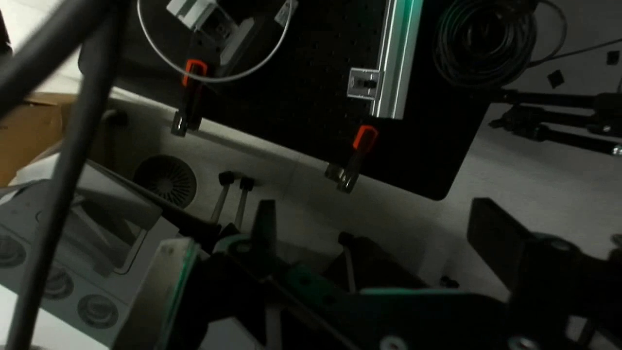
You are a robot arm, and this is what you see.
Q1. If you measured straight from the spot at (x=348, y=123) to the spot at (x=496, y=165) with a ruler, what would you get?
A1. roughly 1.124 m

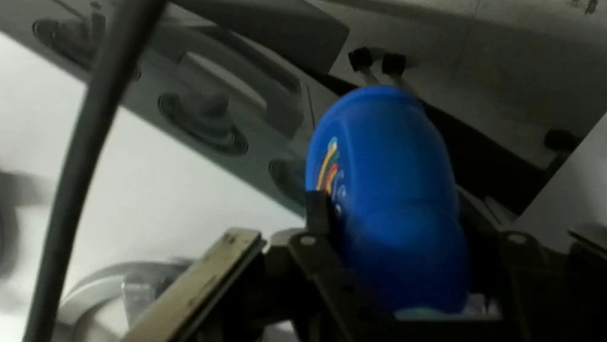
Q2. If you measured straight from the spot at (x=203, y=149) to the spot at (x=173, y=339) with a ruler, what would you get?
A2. roughly 0.146 m

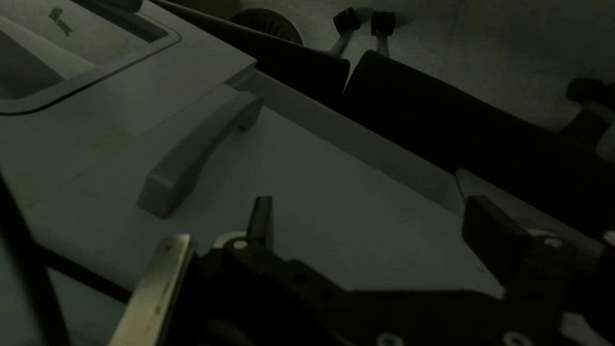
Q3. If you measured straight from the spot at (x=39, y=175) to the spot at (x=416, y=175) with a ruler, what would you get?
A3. roughly 0.326 m

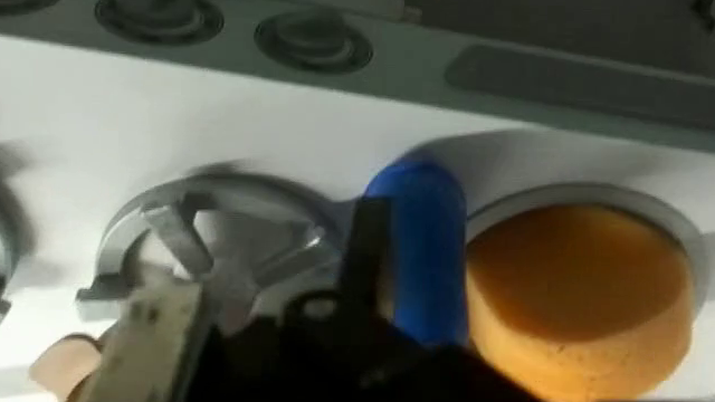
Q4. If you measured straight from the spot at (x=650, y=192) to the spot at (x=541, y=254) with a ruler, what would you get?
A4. roughly 0.064 m

